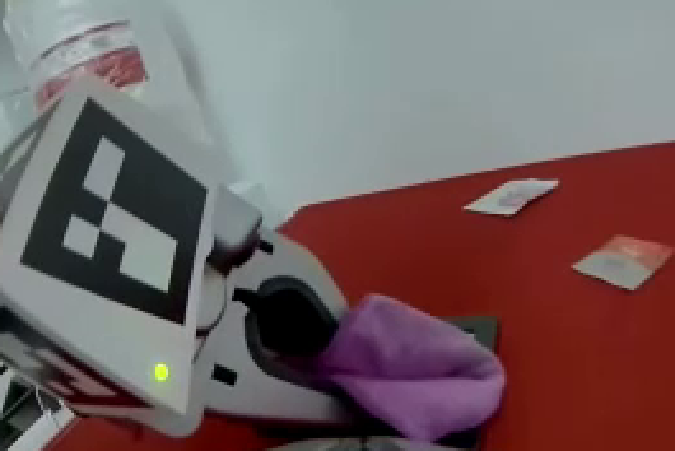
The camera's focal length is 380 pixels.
the cloth measured width:
6.0 cm
the cloth longest visible dimension:
8.8 cm
the cloth observed depth:
19.0 cm
